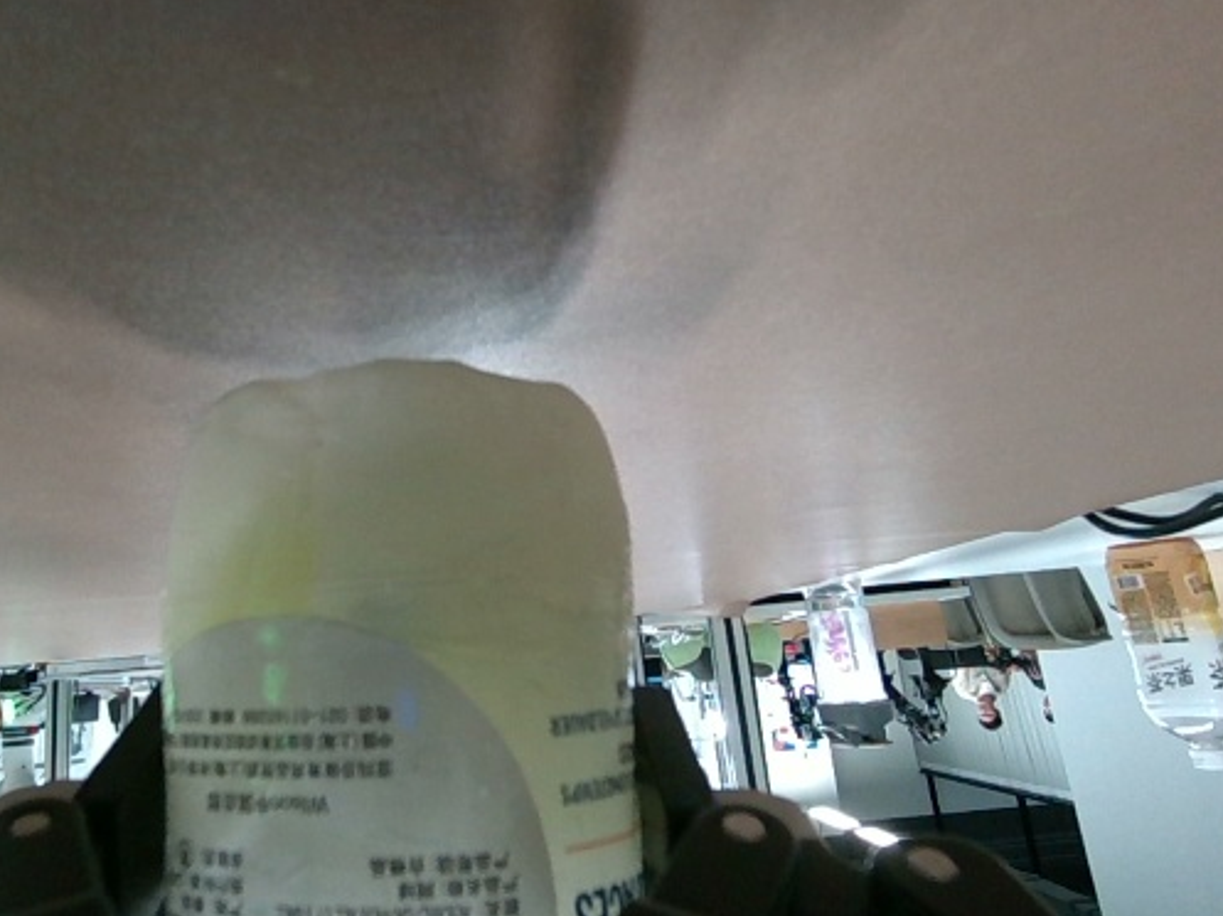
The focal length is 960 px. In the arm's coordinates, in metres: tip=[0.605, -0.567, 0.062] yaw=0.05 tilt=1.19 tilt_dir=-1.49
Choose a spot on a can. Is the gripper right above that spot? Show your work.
Can: at (397, 631)
Spot straight below the gripper: (383, 370)
Error right in the picture ~ 0.004 m
Error up in the picture ~ 0.054 m (measured in the arm's xy plane; from this camera angle, the point appears below the landing spot)
Picture right, in the arm's axes = (cos(yaw), sin(yaw)) = (cos(0.05), sin(0.05)) = (0.999, 0.050)
Picture up, in the arm's axes = (-sin(yaw), cos(yaw)) = (-0.050, 0.999)
Move = error right * picture right + error up * picture up = 0.004 * (0.999, 0.050) + 0.054 * (-0.050, 0.999) = (0.001, 0.054) m
Target = tip + move = (0.605, -0.567) + (0.001, 0.054) = (0.606, -0.513) m
Length of the move = sqrt(0.001**2 + 0.054**2) = 0.054 m
Lined up (within 0.02 m)? 0.054 >= 0.02, so no
